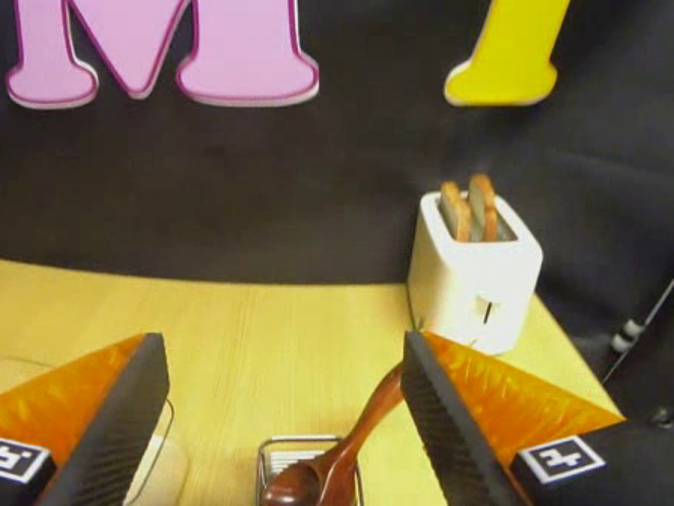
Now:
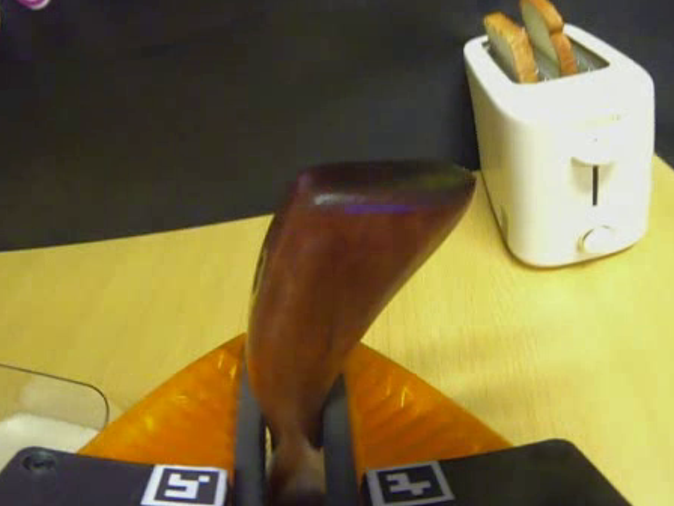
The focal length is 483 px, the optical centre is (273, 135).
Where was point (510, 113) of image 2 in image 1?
[443, 258]
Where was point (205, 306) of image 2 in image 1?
[181, 346]
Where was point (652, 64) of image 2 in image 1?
[548, 238]
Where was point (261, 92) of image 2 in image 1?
[269, 198]
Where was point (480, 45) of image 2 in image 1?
[433, 200]
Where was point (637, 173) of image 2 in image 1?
[516, 311]
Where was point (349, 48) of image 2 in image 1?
[343, 184]
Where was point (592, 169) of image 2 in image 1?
[488, 304]
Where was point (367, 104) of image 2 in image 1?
[340, 223]
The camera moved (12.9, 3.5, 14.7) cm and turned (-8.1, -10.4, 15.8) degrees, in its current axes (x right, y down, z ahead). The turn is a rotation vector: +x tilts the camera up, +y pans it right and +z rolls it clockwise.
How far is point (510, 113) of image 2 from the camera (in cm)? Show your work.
Same point in image 1: (443, 258)
Lens distortion: too large to triangulate
Depth: about 30.2 cm
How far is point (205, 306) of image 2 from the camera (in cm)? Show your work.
Same point in image 1: (181, 346)
Lens distortion: too large to triangulate
Depth: about 43.7 cm
